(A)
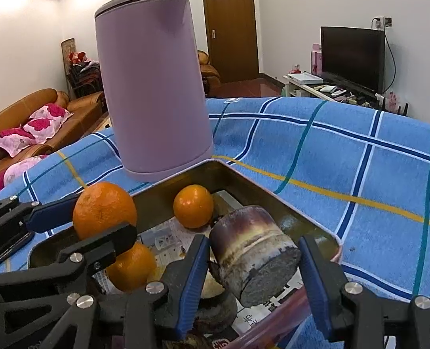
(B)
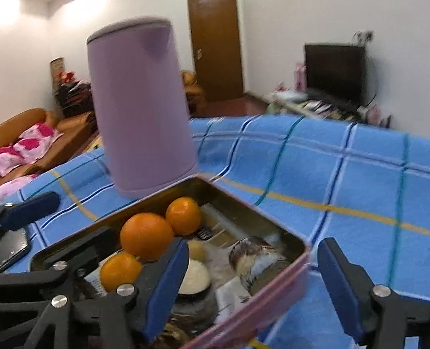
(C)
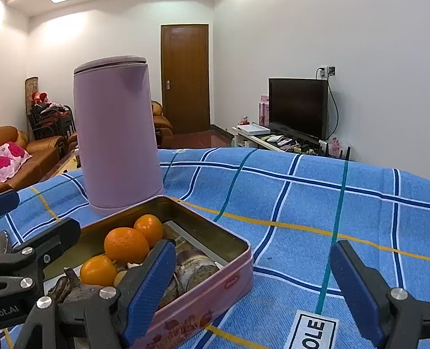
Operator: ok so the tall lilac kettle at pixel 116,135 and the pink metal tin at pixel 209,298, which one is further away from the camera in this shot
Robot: tall lilac kettle
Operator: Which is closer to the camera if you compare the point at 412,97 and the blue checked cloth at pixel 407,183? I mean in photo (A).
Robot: blue checked cloth at pixel 407,183
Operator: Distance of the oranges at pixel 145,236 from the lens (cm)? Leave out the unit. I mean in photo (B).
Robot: 19
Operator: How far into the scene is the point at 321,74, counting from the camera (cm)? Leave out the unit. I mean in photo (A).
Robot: 189
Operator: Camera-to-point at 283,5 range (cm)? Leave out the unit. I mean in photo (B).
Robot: 225
